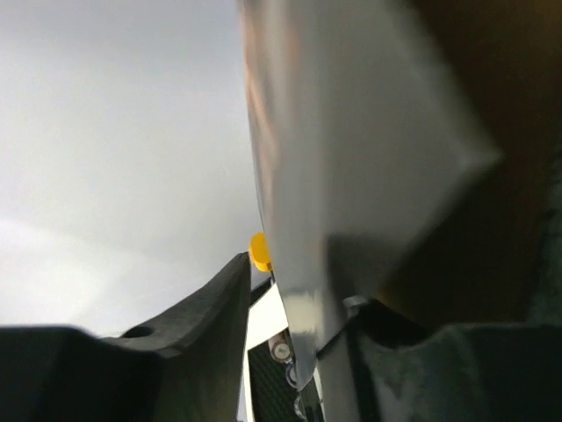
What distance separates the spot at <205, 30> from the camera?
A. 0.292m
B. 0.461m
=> B
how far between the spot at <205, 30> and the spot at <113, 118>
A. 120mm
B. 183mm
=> B
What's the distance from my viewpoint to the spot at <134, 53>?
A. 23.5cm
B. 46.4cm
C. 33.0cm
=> B
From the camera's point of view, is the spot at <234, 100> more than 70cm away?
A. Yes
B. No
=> B
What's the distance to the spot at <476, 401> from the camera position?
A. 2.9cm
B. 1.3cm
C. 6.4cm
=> A
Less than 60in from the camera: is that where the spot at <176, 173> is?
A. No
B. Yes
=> B
